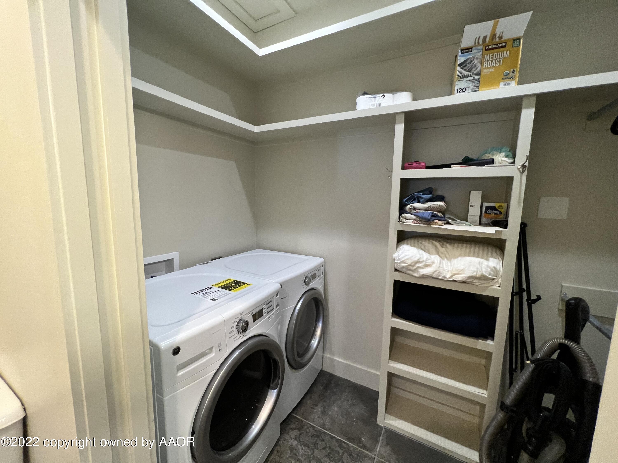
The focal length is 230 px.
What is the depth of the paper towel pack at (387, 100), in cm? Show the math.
Edges: (356, 101), (412, 94)
Actual size ≈ 36.3 cm
Size in pixels = sqrt((412 - 356)^2 + (101 - 94)^2) = 56 px
Distance = focal length * actual size / size in pixels = 230 * 36.3 / 56 = 149.1 cm
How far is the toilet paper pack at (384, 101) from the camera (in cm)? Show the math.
Edges: (356, 102), (412, 95)
Actual size ≈ 36.4 cm
Size in pixels = sqrt((412 - 356)^2 + (102 - 95)^2) = 56 px
Distance = focal length * actual size / size in pixels = 230 * 36.4 / 56 = 149.5 cm
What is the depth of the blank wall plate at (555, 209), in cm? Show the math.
Edges: (538, 207), (568, 207)
Actual size ≈ 16.2 cm
Size in pixels = 568 - 538 = 30 px
Distance = focal length * actual size / size in pixels = 230 * 16.2 / 30 = 124.2 cm
